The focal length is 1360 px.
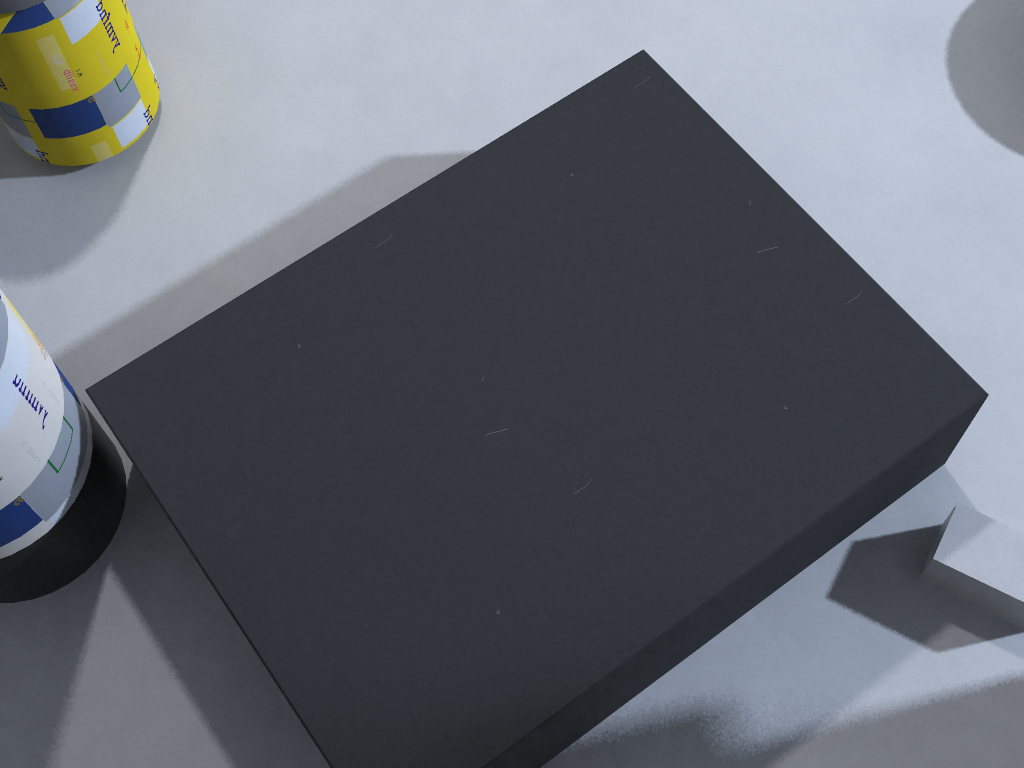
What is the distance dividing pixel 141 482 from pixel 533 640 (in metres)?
0.172

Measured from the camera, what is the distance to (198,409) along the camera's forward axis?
1.449 ft

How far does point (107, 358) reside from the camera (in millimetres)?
518

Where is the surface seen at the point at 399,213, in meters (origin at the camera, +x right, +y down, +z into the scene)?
(-0.039, -0.059, 0.473)

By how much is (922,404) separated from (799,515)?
2.22 inches

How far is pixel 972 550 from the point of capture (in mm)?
450

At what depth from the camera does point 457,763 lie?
1.274 ft

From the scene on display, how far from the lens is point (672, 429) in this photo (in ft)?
1.419

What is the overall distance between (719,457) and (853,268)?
84 mm

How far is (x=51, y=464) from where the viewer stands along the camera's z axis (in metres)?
0.426

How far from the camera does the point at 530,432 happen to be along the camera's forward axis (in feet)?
1.423

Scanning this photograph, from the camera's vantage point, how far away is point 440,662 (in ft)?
1.318

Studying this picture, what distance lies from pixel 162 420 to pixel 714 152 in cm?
21.1

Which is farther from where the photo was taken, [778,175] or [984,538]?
[778,175]

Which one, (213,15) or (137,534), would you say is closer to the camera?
(137,534)

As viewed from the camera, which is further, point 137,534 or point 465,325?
point 137,534

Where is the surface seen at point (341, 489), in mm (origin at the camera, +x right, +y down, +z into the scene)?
(-54, 33, 427)

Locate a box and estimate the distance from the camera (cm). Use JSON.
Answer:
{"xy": [534, 431], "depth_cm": 43.4}
